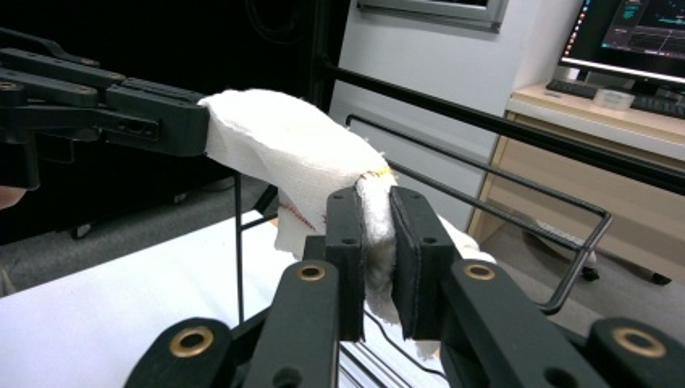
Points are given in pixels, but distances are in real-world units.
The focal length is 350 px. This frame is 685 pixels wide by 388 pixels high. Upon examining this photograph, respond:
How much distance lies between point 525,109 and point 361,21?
0.784 m

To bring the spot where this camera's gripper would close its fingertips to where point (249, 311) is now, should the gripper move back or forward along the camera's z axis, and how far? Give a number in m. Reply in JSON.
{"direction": "forward", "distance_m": 0.315}

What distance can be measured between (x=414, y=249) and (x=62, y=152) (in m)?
0.180

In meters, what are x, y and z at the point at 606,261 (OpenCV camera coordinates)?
(1.219, 0.304, 1.596)

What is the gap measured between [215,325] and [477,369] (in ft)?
0.153

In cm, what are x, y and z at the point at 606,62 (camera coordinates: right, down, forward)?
(98.9, -49.3, 129.4)

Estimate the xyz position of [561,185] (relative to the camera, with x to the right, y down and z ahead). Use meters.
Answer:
(0.754, -0.033, 1.191)

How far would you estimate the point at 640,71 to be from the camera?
1234 mm

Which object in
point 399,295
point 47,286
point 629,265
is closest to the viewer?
point 399,295

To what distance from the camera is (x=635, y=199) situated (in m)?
1.056

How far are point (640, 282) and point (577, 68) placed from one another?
3.122 feet

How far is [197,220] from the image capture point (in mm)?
1614

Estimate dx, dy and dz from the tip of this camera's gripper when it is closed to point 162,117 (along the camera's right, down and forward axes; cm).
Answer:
(-8.4, -4.1, 3.4)

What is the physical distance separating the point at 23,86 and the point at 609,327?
18.1 cm

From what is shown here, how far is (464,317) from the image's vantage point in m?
0.062

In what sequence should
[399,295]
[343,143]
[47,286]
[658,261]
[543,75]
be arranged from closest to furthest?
[399,295], [343,143], [47,286], [658,261], [543,75]

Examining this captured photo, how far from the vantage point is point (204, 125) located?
0.155 metres

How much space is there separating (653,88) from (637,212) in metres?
0.567

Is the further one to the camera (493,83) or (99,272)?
(493,83)

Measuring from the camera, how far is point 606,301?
137.3 cm

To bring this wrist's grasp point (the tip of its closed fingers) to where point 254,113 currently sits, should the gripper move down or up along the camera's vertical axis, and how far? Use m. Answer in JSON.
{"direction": "up", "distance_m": 0.042}

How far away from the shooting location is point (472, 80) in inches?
49.02

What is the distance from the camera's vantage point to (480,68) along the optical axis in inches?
47.92

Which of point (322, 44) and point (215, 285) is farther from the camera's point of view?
point (322, 44)

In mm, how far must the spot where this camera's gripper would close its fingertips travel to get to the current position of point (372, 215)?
14

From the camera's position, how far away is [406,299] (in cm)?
8.2
